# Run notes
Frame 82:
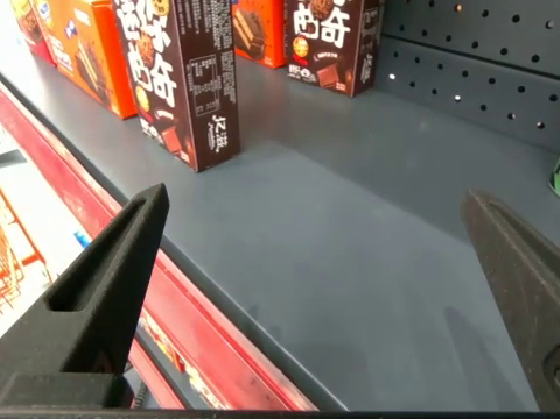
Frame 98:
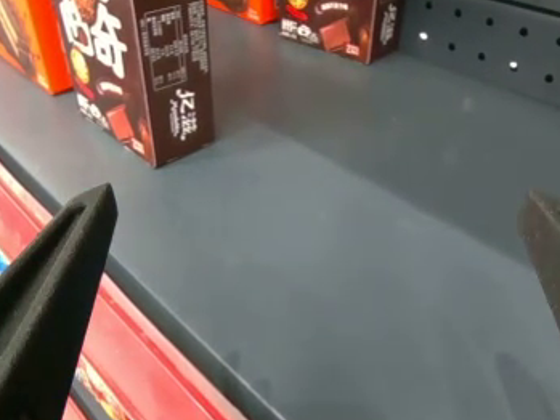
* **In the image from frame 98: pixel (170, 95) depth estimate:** 29.7 centimeters
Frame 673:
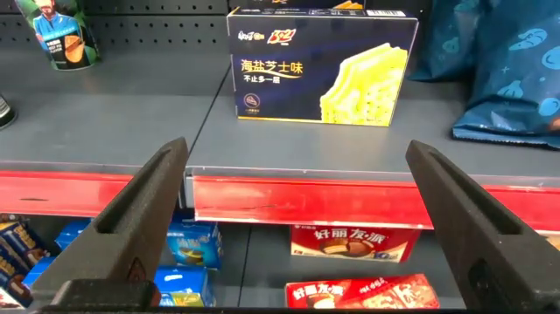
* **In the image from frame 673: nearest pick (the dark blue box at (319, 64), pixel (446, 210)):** Pixel (446, 210)
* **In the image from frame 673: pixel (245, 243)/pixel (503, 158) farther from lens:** Pixel (245, 243)
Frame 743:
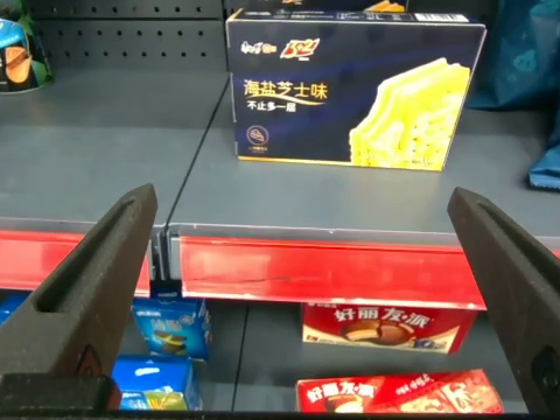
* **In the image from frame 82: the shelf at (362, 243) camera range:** 26.0 centimeters
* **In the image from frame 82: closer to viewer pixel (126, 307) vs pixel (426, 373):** Pixel (126, 307)
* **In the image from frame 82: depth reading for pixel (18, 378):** 6.2 centimeters
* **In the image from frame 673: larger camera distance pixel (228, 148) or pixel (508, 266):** Pixel (228, 148)
